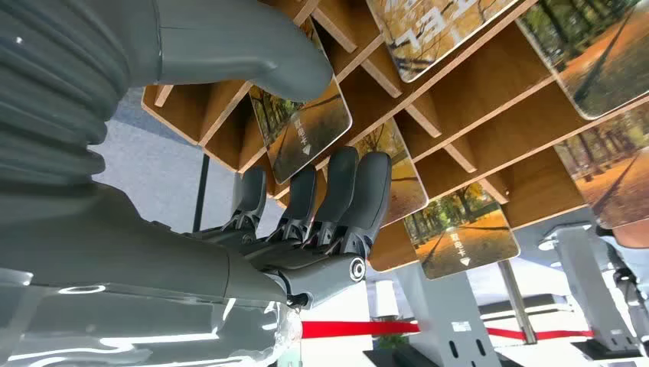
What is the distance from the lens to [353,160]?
0.170m

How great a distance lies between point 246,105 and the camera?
23.2 centimetres
